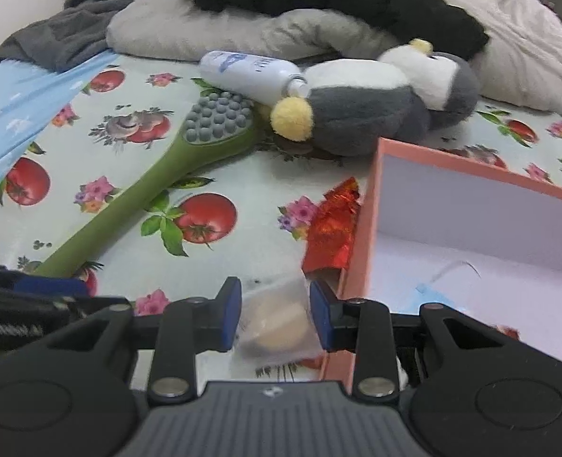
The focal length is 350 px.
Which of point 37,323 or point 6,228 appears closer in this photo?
point 37,323

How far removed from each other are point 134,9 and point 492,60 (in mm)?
743

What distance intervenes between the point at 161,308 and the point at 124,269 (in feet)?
0.202

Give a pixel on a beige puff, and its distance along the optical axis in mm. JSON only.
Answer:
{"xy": [274, 326], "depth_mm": 282}

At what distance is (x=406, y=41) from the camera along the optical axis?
48.4 centimetres

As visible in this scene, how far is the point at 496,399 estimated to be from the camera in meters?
0.048

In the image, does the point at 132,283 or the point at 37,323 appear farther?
the point at 132,283

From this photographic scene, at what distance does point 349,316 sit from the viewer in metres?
0.100

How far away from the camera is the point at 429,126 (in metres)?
0.424

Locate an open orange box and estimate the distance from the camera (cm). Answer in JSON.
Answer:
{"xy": [502, 212], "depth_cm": 30.1}

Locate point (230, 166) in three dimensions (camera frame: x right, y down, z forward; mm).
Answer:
(-62, -76, 426)

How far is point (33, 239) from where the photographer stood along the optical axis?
338 mm

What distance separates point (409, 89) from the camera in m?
0.392

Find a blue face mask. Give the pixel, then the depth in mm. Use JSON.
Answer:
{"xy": [435, 288], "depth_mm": 330}

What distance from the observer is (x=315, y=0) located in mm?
519

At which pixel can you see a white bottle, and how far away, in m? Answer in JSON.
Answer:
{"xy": [250, 74], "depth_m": 0.391}

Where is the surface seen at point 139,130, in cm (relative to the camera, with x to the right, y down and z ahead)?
(-20.3, -13.8, 46.0)

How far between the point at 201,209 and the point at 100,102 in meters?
0.293

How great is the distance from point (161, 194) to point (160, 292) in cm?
12.5

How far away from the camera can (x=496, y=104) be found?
0.559 metres

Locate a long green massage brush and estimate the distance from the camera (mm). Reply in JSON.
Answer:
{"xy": [155, 193], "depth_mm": 376}

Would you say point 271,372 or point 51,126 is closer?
point 271,372

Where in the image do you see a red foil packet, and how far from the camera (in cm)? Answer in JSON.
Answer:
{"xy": [331, 231], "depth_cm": 34.4}
